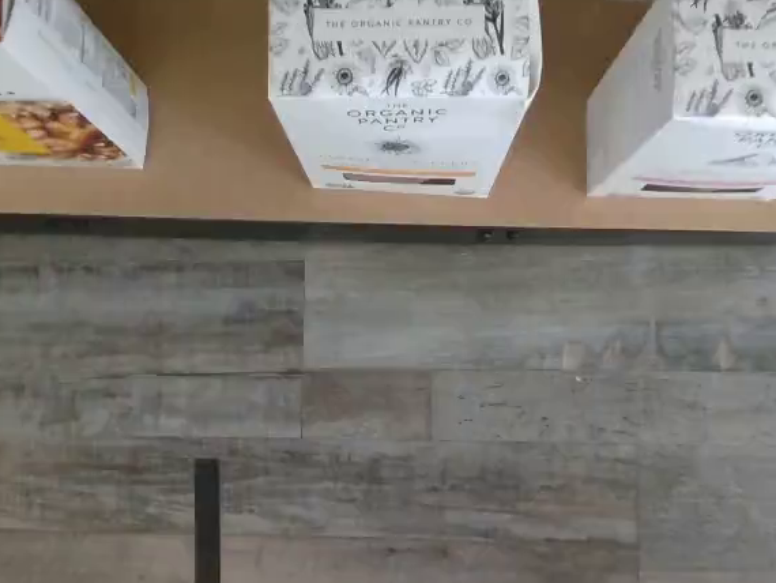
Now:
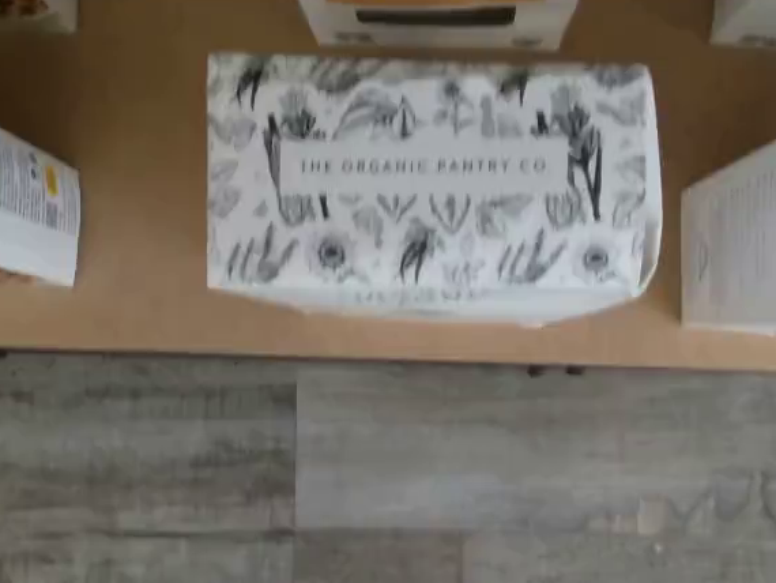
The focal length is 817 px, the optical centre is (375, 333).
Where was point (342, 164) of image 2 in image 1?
[351, 22]
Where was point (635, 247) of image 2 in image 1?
[524, 70]
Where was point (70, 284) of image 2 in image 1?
[140, 167]
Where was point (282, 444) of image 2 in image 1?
[293, 306]
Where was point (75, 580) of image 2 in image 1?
[132, 410]
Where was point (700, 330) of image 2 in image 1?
[597, 197]
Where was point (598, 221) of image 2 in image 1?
[502, 54]
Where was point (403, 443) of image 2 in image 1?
[386, 304]
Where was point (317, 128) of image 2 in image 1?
[336, 2]
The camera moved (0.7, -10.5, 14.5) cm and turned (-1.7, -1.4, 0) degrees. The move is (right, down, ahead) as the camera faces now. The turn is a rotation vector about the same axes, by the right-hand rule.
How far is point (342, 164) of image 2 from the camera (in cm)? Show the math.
Same point in image 1: (351, 22)
Lens distortion: small
Corrected for the turn = (351, 22) rotated by (1.7, 1.4, 0) degrees = (371, -6)
Disparity in y = -6 − 164 = -170 px
Pixels from centre = -6 − 333 = -339 px
Depth = (focal length × move down − pixels from centre × move ahead) ÷ disparity = (817 × (-10.5) − (-339) × 14.5) ÷ (-170) = (-8578.5 − (-4915.5)) ÷ (-170) = -3663 ÷ (-170) = 21.5 cm
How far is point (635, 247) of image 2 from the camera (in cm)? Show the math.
Same point in image 1: (524, 70)
Lens distortion: small
Corrected for the turn = (524, 70) rotated by (1.7, 1.4, 0) degrees = (546, 42)
Disparity in y = 42 − 247 = -205 px
Pixels from centre = 42 − 333 = -291 px
Depth = (focal length × move down − pixels from centre × move ahead) ÷ disparity = (817 × (-10.5) − (-291) × 14.5) ÷ (-205) = (-8578.5 − (-4219.5)) ÷ (-205) = -4359 ÷ (-205) = 21.3 cm
